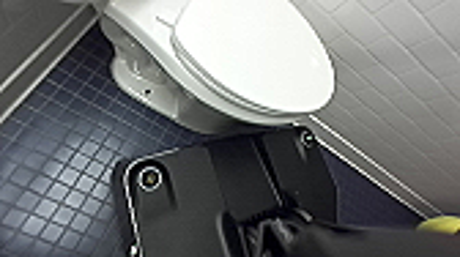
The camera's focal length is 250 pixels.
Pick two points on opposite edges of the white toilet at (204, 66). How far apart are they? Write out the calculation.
Real span ≈ 71.1 cm
Edges: (113, 66), (329, 66)
Span in the image = 329 − 113 = 216 px
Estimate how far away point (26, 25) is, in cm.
66.3
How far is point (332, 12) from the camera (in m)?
0.703
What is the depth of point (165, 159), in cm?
62.1
